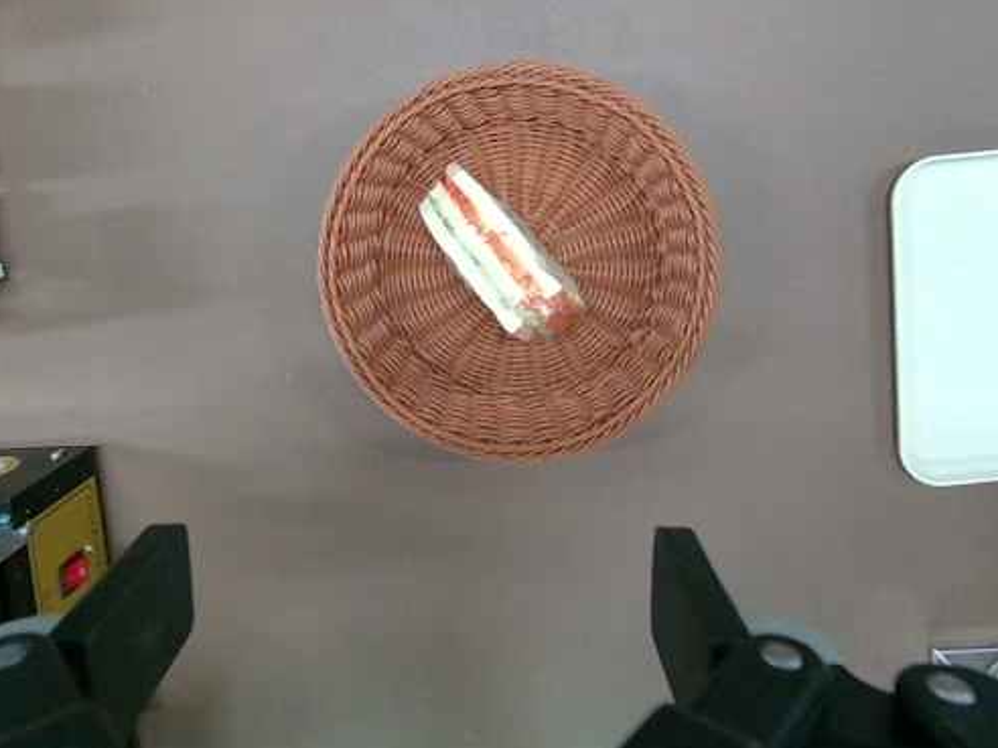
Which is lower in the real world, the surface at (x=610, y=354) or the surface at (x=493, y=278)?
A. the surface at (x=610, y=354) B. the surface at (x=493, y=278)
A

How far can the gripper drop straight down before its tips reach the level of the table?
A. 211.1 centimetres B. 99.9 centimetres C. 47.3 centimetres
C

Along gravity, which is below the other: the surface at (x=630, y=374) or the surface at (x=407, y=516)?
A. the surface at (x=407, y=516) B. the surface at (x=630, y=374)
A

